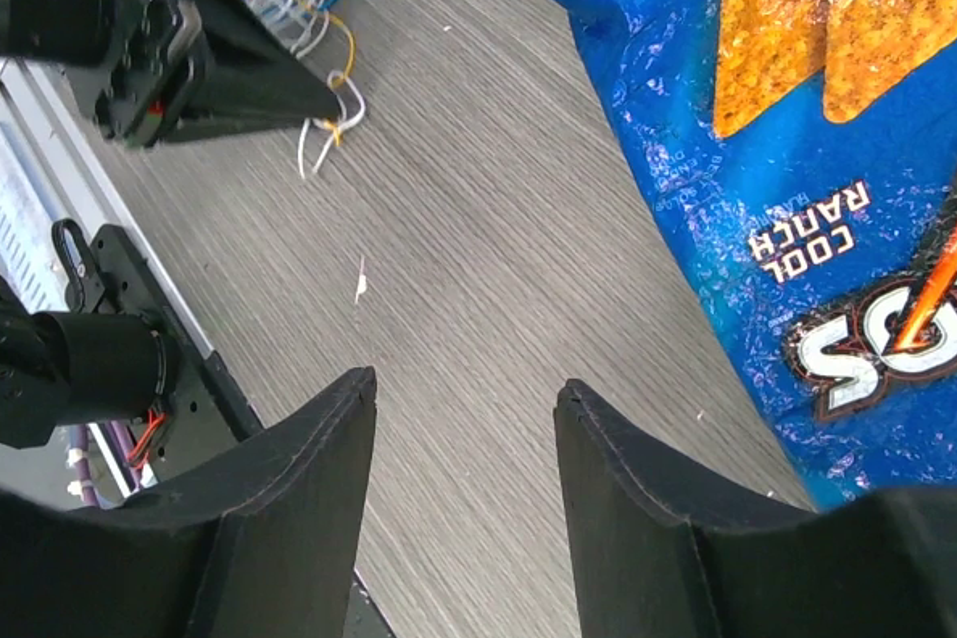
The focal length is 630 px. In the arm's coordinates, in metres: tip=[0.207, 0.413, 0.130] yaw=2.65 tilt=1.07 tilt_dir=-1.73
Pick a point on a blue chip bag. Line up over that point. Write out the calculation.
Blue chip bag: at (788, 76)
Where the gripper would land: (612, 386)
Error right in the image: about 0.068 m
Error up in the image: about 0.098 m
Image right, in the arm's axes = (cos(yaw), sin(yaw)) = (cos(2.65), sin(2.65)) = (-0.882, 0.472)
Image up, in the arm's axes = (-sin(yaw), cos(yaw)) = (-0.472, -0.882)
Move = error right * image right + error up * image up = 0.068 * (-0.882, 0.472) + 0.098 * (-0.472, -0.882) = (-0.106, -0.054) m
Goal = tip + move = (0.207, 0.413) + (-0.106, -0.054) = (0.101, 0.359) m
Distance to move = sqrt((-0.106)^2 + (-0.054)^2) = 0.119 m
Lined up to begin with (within 0.02 m)? 0.119 >= 0.02, so no
